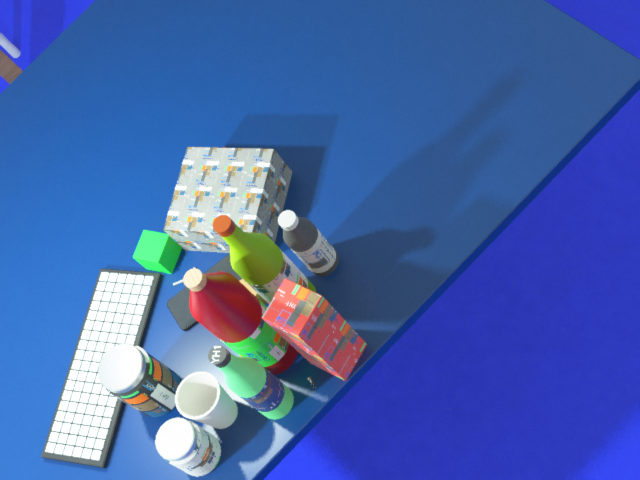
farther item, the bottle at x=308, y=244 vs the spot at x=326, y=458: the spot at x=326, y=458
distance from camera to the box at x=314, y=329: 1.78 m
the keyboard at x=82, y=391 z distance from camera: 2.08 m
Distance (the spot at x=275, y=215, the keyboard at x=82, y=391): 0.46 m
